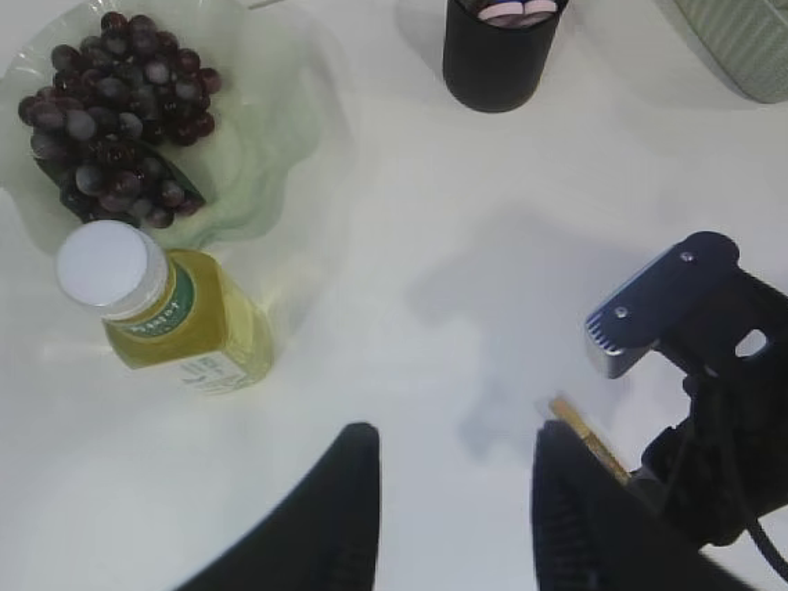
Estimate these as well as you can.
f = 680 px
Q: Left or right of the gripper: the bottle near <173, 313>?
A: Left
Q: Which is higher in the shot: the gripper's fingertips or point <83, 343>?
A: Point <83, 343>
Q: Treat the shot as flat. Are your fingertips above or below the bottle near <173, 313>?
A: Below
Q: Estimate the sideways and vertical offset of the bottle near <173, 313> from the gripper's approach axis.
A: Left 0.132 metres, then down 0.055 metres
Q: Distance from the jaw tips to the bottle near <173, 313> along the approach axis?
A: 0.198 metres
